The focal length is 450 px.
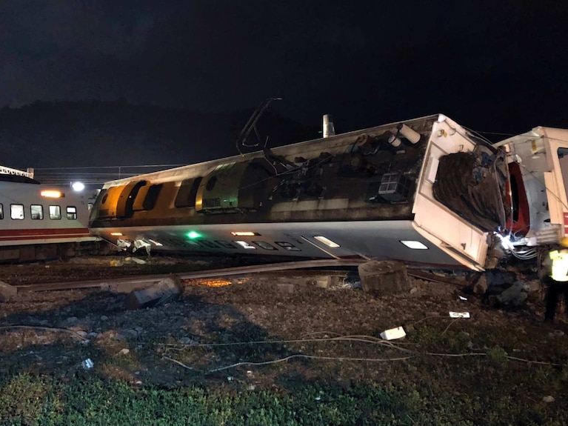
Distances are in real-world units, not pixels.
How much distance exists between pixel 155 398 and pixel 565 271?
6.64 metres

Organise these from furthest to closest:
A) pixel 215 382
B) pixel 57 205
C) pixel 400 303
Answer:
pixel 57 205 → pixel 400 303 → pixel 215 382

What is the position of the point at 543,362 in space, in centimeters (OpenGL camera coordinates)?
(315, -182, -557)

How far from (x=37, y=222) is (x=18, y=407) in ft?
51.8

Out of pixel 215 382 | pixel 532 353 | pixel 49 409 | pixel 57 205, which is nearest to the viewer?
pixel 49 409

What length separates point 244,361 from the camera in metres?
5.39

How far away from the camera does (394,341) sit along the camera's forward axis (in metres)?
6.31

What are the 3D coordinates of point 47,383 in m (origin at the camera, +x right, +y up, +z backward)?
(-2.40, -1.73, -4.51)

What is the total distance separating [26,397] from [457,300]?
24.6 ft

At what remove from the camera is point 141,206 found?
49.4 feet

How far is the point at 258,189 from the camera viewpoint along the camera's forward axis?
35.1 ft

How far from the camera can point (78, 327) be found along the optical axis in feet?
22.3

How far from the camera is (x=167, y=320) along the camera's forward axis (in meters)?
7.27

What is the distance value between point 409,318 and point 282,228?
361 centimetres

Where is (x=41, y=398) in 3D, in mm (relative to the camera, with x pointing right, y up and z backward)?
(-2293, -1753, -4197)

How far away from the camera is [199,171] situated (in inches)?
542

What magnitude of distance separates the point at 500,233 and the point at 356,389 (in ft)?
18.7

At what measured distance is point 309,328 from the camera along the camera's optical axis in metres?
6.84

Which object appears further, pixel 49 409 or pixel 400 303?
pixel 400 303

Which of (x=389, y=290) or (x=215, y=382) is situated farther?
(x=389, y=290)

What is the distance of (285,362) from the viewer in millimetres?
5448

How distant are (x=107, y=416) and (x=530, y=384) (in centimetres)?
434

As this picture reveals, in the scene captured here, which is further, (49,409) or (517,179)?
(517,179)
